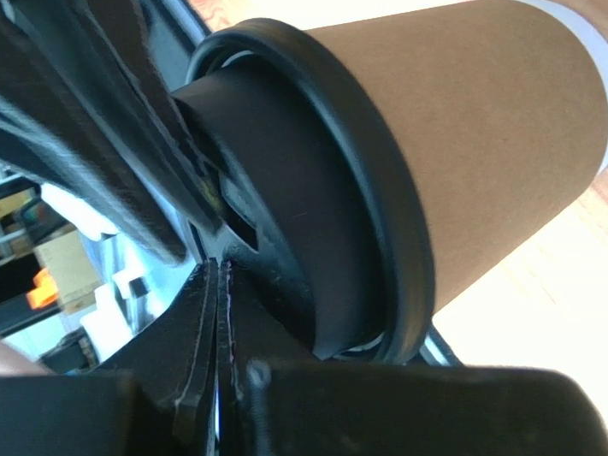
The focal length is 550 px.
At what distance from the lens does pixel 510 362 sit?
9.12 inches

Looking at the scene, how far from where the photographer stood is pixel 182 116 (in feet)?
0.363

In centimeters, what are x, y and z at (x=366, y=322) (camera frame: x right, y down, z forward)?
(1.2, 1.9, 11.6)

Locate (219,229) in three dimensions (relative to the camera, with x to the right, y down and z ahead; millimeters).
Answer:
(-20, 0, 125)

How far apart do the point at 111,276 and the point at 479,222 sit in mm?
888

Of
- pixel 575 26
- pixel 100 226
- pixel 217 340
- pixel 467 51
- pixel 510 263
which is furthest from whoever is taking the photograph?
pixel 100 226

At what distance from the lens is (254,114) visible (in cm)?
10.7

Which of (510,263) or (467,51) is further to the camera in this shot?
(510,263)

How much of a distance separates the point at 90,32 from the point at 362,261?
6.4 cm

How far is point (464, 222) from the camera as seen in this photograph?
4.56 inches

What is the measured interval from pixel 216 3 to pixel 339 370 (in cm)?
30.8

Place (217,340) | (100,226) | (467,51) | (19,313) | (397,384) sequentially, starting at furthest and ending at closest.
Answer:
(19,313), (100,226), (467,51), (217,340), (397,384)

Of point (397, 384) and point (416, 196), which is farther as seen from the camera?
point (416, 196)

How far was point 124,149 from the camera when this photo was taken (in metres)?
0.103

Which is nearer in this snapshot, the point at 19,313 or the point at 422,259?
the point at 422,259

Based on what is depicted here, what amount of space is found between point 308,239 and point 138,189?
35 mm

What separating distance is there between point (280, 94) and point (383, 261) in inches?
1.50

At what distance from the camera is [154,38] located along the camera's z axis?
0.397 meters

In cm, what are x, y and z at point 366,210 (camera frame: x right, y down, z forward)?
(1.1, -0.3, 10.7)

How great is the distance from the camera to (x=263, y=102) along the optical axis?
109mm

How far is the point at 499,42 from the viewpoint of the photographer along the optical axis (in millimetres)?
133

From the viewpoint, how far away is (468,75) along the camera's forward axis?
12.2 cm

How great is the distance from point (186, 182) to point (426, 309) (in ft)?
0.174
